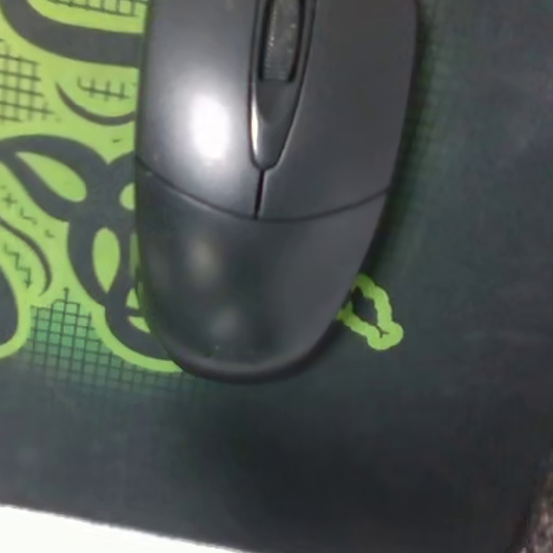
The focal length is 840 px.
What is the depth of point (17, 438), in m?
0.255
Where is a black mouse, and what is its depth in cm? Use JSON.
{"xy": [277, 72], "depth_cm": 17.7}
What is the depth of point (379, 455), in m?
0.250
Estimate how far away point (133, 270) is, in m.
0.229
